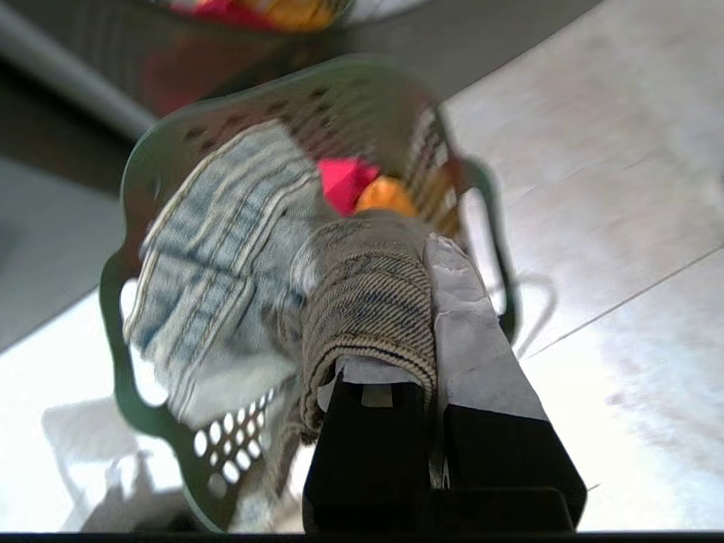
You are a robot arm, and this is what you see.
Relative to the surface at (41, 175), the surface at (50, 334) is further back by 28 cm.
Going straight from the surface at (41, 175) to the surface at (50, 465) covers 49 cm.
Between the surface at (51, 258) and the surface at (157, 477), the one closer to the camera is the surface at (51, 258).
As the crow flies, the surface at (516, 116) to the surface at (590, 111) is 11 cm.
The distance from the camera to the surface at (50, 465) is 72 cm.
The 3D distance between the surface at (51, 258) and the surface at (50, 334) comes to 22 cm.
